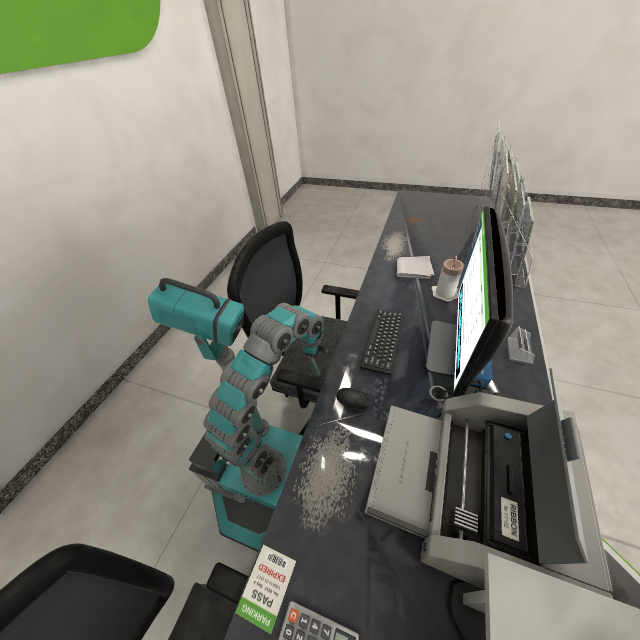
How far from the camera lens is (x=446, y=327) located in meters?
1.138

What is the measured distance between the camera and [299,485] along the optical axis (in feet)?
2.621

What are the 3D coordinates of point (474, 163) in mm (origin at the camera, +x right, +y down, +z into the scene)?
(1706, -1728, 3303)

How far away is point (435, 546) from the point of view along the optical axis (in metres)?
0.604

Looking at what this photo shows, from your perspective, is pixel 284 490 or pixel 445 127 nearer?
pixel 284 490

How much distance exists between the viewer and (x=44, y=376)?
61.44 inches

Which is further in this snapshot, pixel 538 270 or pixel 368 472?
pixel 538 270

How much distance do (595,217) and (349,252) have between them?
2559mm

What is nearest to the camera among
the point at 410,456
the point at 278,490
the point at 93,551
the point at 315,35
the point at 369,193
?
the point at 93,551

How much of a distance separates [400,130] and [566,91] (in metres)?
1.466

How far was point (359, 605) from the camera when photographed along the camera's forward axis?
631mm

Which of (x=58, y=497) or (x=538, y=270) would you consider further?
(x=538, y=270)

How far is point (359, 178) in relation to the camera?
150.71 inches

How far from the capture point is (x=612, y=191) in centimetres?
307.6

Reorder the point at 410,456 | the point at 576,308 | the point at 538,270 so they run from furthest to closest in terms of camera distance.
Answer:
1. the point at 538,270
2. the point at 576,308
3. the point at 410,456

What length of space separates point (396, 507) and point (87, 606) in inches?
25.68

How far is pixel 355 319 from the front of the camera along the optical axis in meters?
1.213

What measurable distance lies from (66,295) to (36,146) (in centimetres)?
69.6

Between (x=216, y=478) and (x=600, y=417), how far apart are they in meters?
1.989

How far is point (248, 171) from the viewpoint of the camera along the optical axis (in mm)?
2800

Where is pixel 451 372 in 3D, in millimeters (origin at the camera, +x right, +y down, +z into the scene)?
(439, 175, 999)

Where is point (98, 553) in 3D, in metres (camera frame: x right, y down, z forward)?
(-0.406, 0.428, 0.548)

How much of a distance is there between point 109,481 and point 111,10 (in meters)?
2.394
